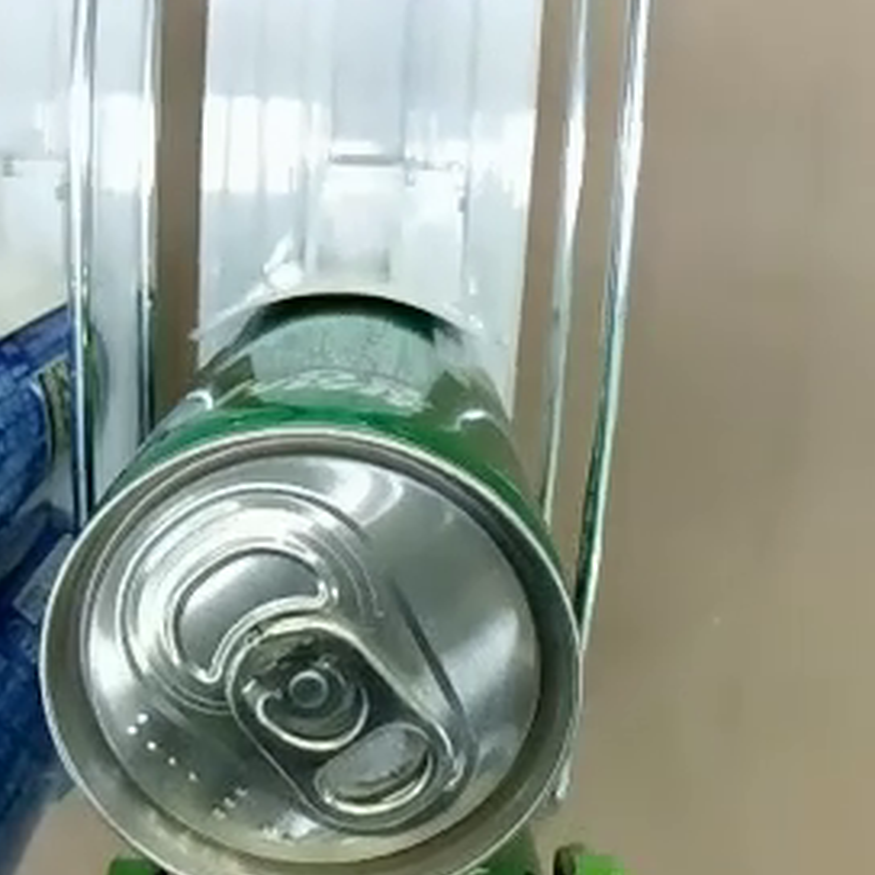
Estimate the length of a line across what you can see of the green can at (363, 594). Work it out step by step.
Physical size ~ 5.0 cm
Edges: (48, 709), (541, 530)
Apparent size = sqrt((541 - 48)**2 + (709 - 530)**2) = 524 px
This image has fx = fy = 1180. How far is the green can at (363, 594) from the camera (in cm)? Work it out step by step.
Depth = focal length * physical size / apparent size = 1180 * 5.0 / 524 = 11.3 cm
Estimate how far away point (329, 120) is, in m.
0.217
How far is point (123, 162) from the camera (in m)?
0.220
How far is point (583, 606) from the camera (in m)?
0.256
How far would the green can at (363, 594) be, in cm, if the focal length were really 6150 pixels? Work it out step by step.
Depth = focal length * physical size / apparent size = 6150 * 5.0 / 524 = 58.7 cm
